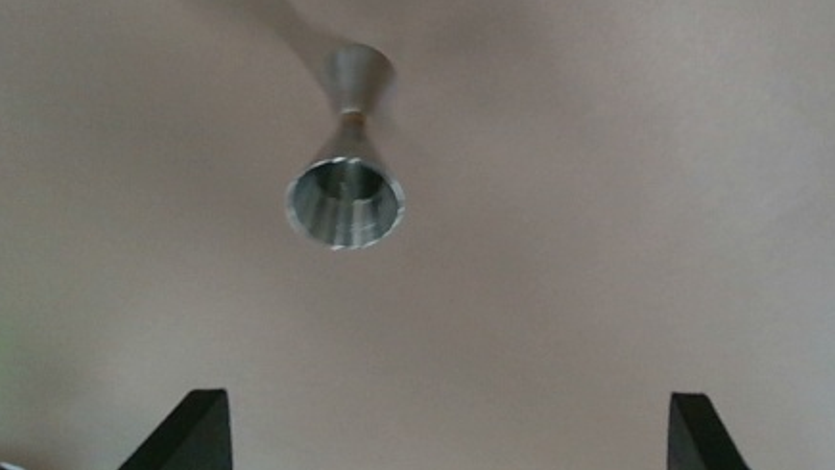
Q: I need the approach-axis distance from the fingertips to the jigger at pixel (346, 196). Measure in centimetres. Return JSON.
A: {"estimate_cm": 17.6}
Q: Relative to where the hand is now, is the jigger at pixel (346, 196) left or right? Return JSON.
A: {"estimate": "left"}
